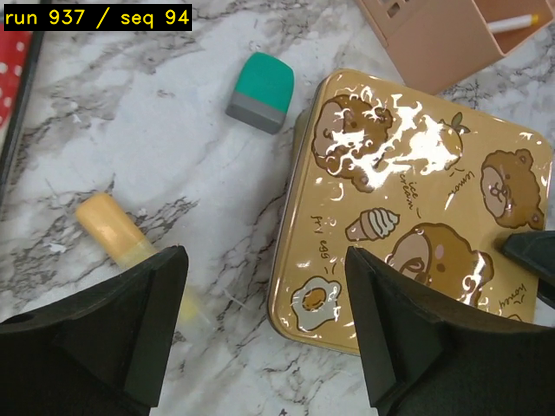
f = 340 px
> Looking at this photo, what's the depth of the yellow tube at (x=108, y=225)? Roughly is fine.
Somewhere near 0.21 metres.
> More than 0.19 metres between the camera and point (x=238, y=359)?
Yes
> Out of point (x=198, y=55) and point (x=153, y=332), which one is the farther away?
Point (x=198, y=55) lies farther out.
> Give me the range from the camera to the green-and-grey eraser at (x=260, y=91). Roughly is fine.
The camera is 0.25 metres from the green-and-grey eraser at (x=260, y=91).
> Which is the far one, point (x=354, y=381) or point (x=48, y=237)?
Point (x=354, y=381), by depth.
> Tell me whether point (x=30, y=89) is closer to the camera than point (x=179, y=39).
Yes
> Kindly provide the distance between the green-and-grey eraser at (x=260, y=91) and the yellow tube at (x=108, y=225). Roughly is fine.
Close to 0.14 metres.
